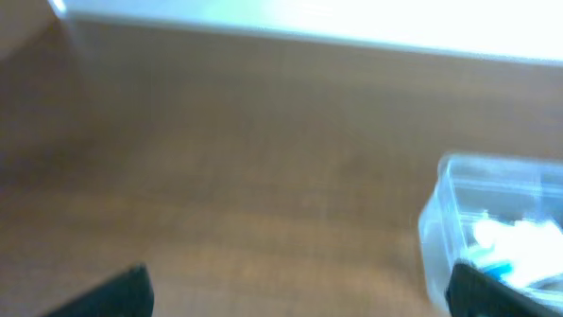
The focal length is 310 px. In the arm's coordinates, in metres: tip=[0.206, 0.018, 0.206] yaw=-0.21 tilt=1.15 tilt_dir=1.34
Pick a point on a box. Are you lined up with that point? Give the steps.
Box: at (513, 216)
Spot straight below the gripper: below the picture
Error right in the picture ≈ 0.259 m
Error up in the picture ≈ 0.154 m
Picture right, in the arm's axes = (cos(yaw), sin(yaw)) = (cos(-0.21), sin(-0.21)) = (0.978, -0.208)
Picture up, in the arm's axes = (-sin(yaw), cos(yaw)) = (0.208, 0.978)
Move = error right × picture right + error up × picture up = 0.259 × (0.978, -0.208) + 0.154 × (0.208, 0.978) = (0.285, 0.097) m
Goal = tip + move = (0.206, 0.018) + (0.285, 0.097) = (0.491, 0.115) m
Length of the move = √(0.285² + 0.097²) = 0.301 m
Lined up (within 0.02 m)? 0.301 ≥ 0.02, so no
